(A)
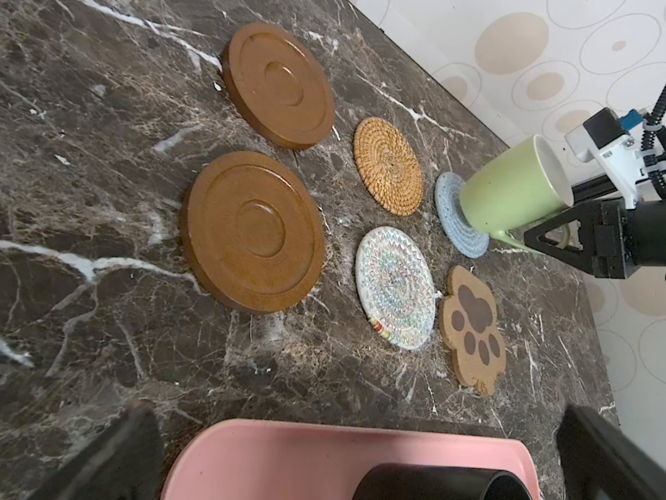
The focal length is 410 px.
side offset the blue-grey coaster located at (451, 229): right 111 millimetres
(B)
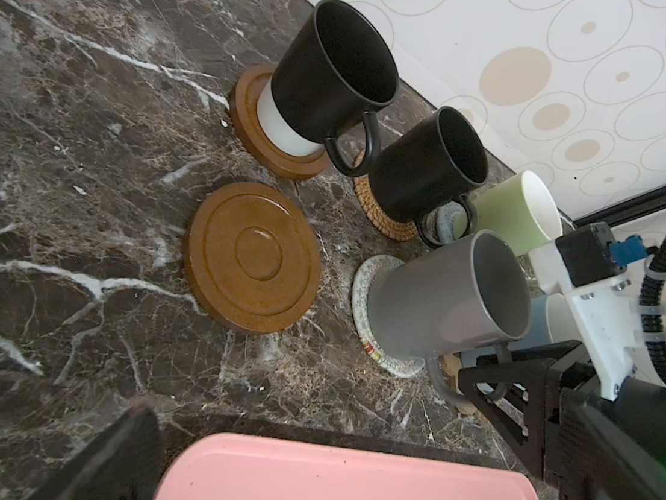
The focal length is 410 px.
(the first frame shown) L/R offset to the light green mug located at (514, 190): right 170 millimetres
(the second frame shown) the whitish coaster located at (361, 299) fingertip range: 269 millimetres
